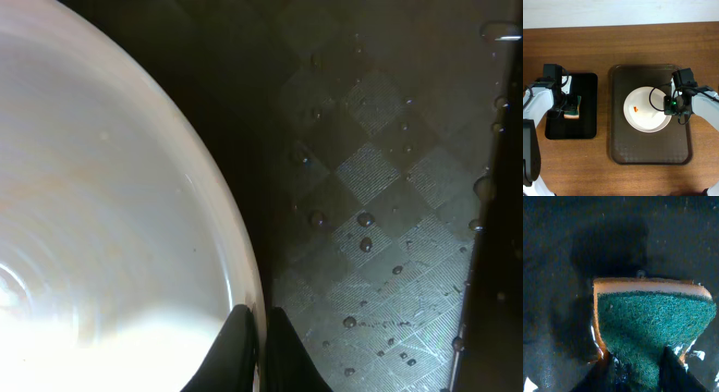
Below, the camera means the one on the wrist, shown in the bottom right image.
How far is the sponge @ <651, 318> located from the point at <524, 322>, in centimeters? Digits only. 7.0
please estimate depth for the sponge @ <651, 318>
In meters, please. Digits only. 0.077
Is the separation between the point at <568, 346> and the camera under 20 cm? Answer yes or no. Yes.
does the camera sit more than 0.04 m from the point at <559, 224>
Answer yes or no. Yes.
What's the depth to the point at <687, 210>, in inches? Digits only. 3.5
